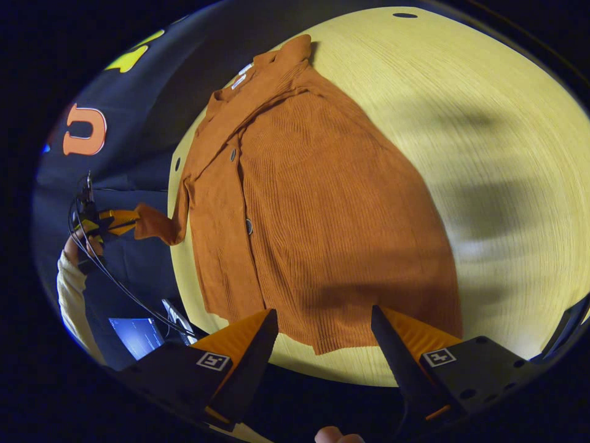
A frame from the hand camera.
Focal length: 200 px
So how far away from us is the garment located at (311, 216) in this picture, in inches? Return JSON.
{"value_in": 7.5}
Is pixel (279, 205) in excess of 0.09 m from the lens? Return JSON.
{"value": true}
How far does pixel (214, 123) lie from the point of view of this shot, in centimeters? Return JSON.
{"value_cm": 38.0}
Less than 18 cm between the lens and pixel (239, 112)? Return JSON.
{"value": false}
